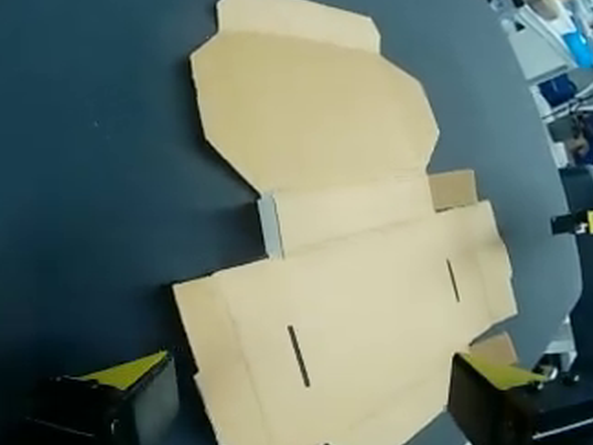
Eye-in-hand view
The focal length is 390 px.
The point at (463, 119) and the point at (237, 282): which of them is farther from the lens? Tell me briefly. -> The point at (463, 119) sits farther back.
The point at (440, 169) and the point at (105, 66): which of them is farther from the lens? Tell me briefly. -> The point at (440, 169) sits farther back.
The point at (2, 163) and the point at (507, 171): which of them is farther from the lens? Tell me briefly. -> The point at (507, 171) sits farther back.
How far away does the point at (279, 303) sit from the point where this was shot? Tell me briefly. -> Its depth is about 24.9 centimetres.
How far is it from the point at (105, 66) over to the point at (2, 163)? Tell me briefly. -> ~9.1 centimetres
